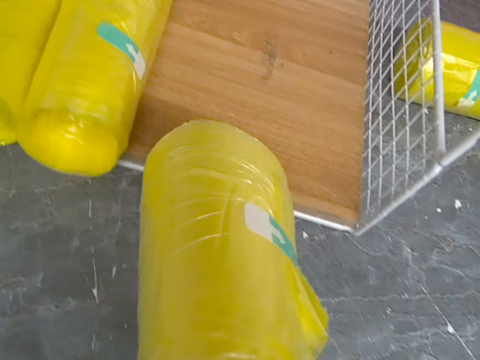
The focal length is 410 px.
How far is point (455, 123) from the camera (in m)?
0.30
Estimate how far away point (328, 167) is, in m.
0.24
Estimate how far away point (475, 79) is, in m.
0.26
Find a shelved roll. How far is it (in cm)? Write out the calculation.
Location: (84, 95)
Endpoints: (56, 21), (154, 55)
Apparent span = sqrt((154 - 56)**2 + (55 - 21)**2) = 104 px
Actual span ~ 4.7 cm
Distance from the camera = focal length * actual span / apparent span = 410 * 4.7 / 104 = 18.5 cm
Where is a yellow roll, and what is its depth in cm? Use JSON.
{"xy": [233, 320], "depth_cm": 8.4}
